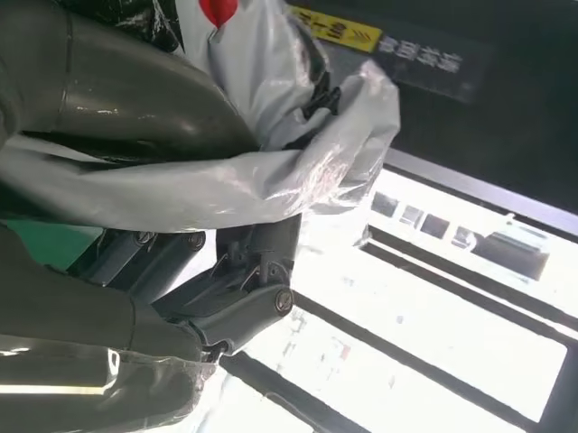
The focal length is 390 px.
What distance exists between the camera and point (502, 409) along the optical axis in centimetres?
154.1

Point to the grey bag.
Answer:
(238, 180)

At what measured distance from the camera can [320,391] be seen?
1717 millimetres

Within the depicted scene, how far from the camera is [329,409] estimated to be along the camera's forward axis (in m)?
1.660

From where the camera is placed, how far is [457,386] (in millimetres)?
1595

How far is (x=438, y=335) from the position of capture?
5.550 feet

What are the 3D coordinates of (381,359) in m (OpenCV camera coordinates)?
(0.398, 0.621, 1.706)

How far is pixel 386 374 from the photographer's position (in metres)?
1.688

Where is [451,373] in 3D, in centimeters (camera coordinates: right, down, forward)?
(65.5, 64.0, 161.4)

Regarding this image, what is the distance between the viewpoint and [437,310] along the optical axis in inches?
67.97

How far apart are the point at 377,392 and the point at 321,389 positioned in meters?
0.242

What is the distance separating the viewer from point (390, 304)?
177.4cm

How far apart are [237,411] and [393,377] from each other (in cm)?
71.0

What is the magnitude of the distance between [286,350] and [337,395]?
29.2cm

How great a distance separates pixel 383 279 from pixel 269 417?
0.802 m
